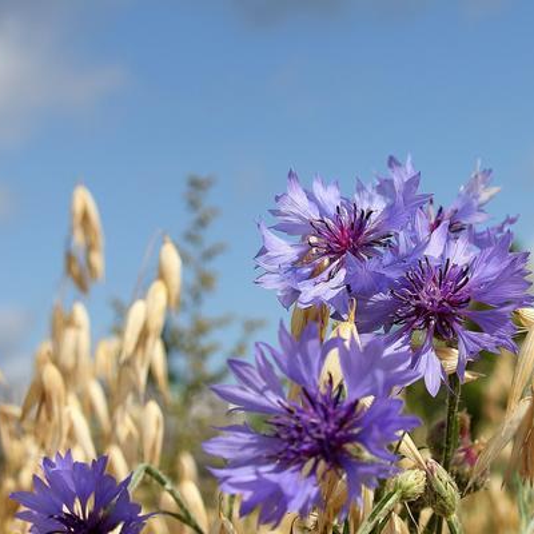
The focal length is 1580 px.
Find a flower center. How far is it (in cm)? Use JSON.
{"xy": [317, 427], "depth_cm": 29.7}
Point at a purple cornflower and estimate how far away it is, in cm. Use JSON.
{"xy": [313, 421], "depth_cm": 29.7}
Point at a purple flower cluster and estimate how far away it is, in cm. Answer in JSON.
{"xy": [395, 323], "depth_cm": 35.6}
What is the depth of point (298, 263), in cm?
36.9
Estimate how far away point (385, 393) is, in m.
0.293
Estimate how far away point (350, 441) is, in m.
0.294
